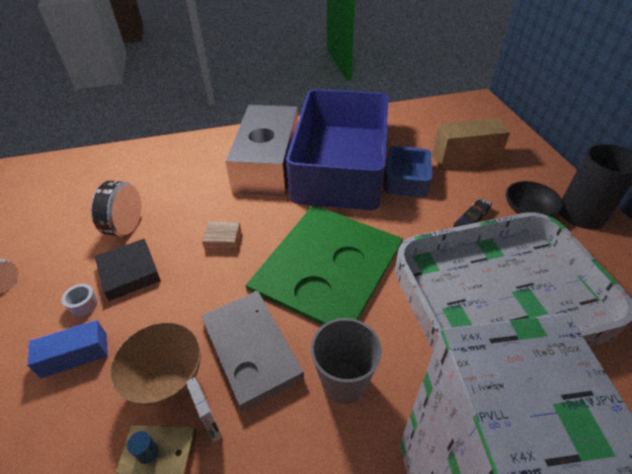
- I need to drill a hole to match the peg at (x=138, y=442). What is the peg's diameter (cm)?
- 2 cm
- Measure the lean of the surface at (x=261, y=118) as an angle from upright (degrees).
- 90°
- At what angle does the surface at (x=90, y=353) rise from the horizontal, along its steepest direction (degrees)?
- 90°
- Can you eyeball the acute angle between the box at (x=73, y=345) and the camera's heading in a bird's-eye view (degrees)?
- 69°
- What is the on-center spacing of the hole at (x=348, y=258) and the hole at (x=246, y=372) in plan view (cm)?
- 22 cm
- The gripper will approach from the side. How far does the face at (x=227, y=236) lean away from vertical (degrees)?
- 89°
